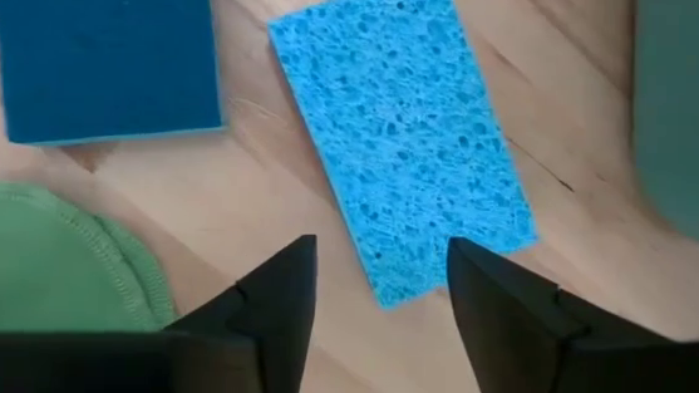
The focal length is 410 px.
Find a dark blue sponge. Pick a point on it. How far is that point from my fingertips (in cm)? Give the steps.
Where the fingertips would meet: pixel (386, 253), depth ≈ 10.9 cm
Dark blue sponge: pixel (103, 16), depth ≈ 12.7 cm
Forward = object depth - fingertip depth = 12.7 - 10.9 = 1.8 cm
Right of the fingertips ≈ -8.6 cm
Down from the fingertips ≈ -7.0 cm
Straight-line distance = sqrt(forward^2 + right^2 + down^2) = sqrt(1.8^2 + (-8.6)^2 + (-7.0)^2) = 11.2 cm
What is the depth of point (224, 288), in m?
0.148
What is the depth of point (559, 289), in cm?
7.5
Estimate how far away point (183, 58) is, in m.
0.130
